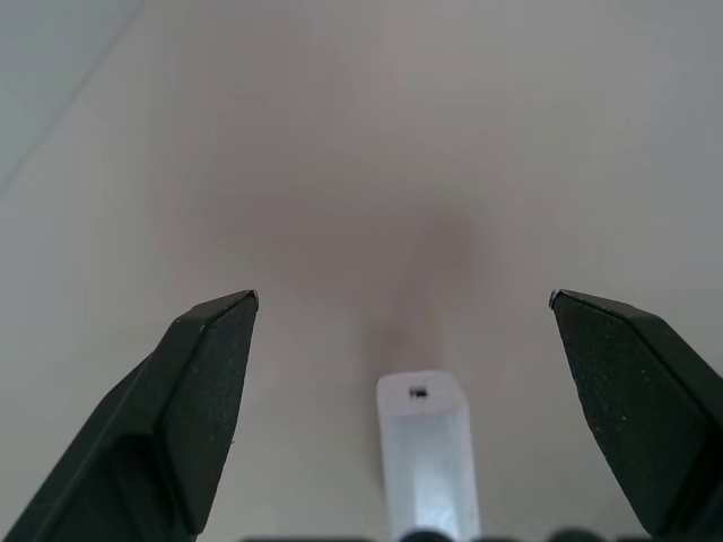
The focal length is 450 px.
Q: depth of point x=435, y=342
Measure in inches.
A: ~5.2 in.
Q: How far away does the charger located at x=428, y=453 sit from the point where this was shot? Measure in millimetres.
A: ~114 mm.
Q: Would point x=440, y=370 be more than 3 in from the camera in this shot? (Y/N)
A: Y.
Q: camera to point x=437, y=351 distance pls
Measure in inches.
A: ~5.2 in.
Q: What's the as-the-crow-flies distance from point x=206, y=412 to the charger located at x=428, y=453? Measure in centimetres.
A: ~6.5 cm.
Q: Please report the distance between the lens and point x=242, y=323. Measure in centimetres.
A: ~9.3 cm.
